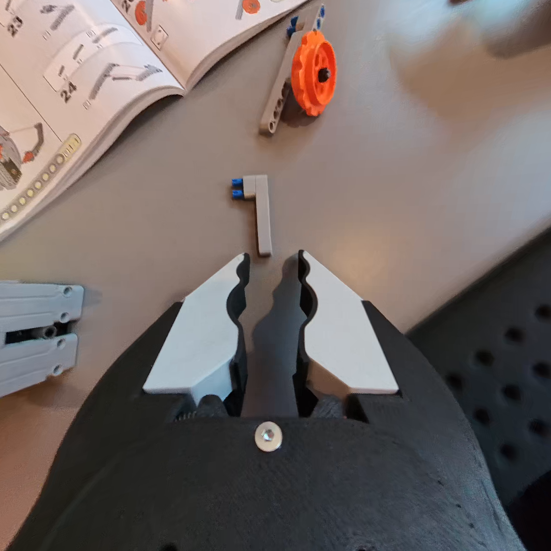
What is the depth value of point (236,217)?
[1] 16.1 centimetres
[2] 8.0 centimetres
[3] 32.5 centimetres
1
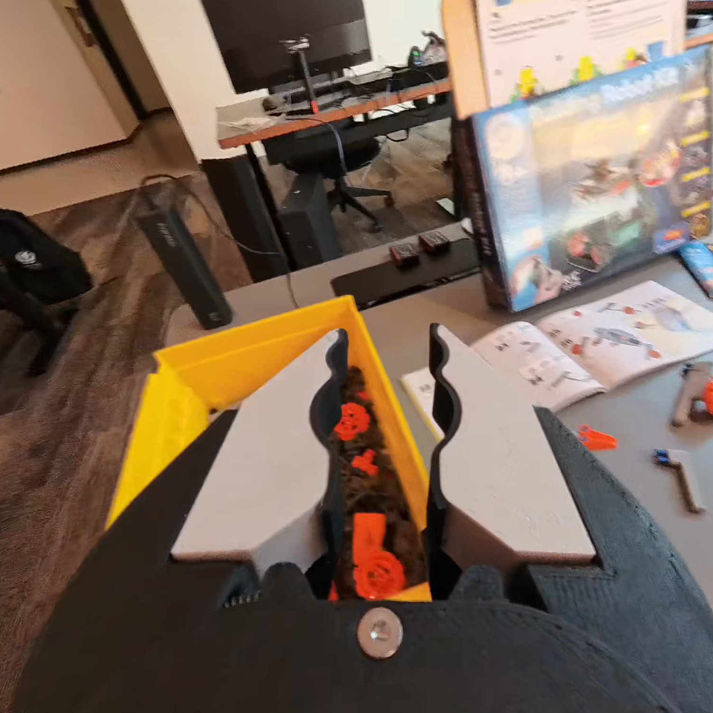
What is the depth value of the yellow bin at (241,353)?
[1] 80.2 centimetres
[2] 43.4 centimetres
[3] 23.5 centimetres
2
